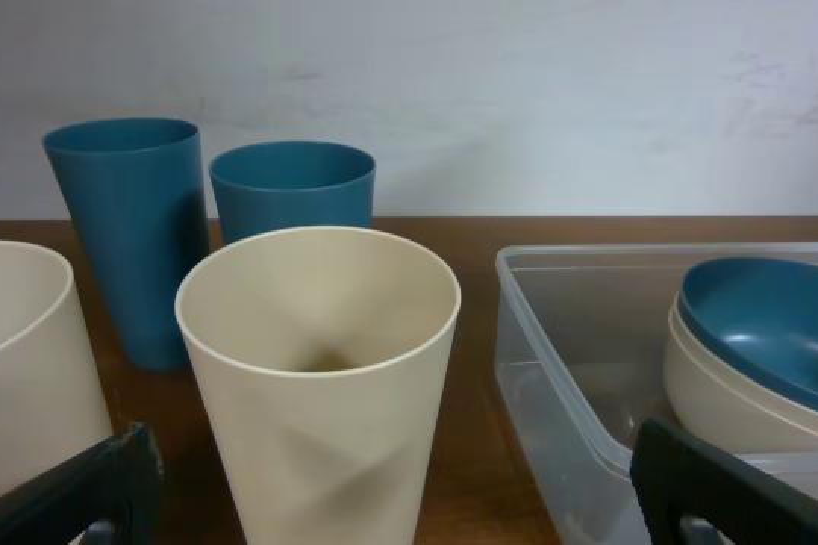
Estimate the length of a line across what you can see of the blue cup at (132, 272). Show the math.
Real size ≈ 18.1 cm
Opposite edges: (119, 118), (141, 367)
Apparent size = √((141 - 119)² + (367 - 118)²) = 250 px
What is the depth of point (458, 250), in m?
0.57
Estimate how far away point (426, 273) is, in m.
0.18
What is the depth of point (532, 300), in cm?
35.6
